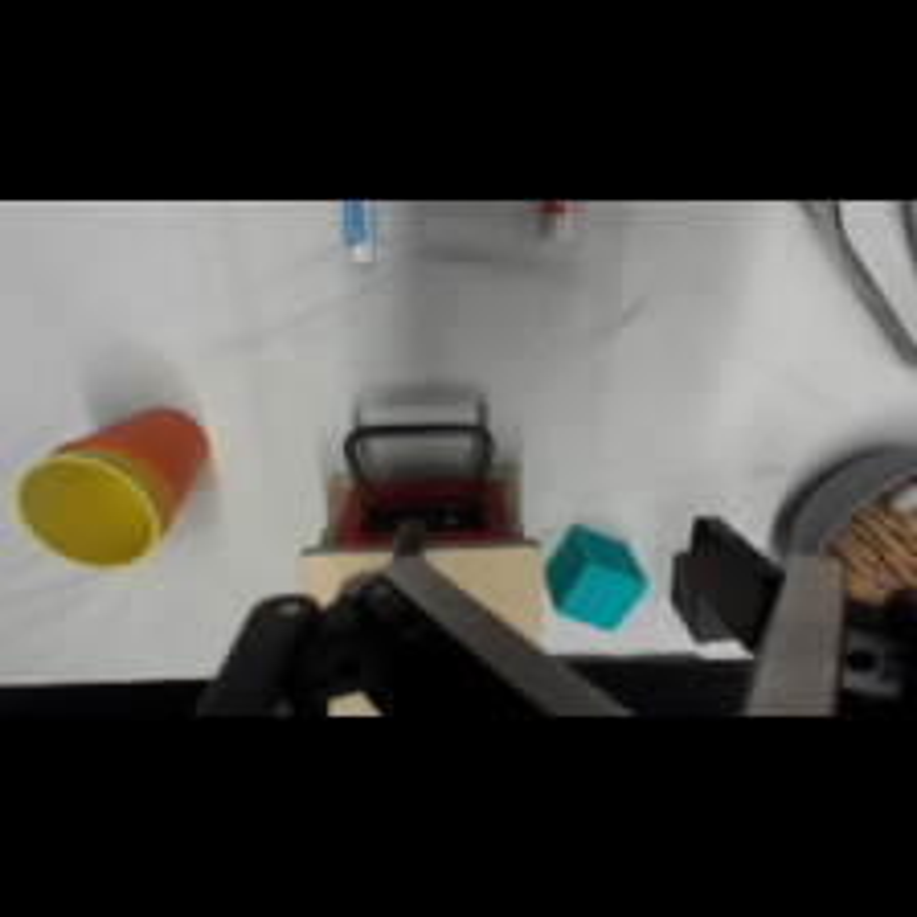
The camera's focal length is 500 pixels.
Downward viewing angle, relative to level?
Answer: 65°
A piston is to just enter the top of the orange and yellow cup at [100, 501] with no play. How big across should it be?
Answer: 7.2 cm
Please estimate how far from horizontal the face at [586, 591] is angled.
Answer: 2°
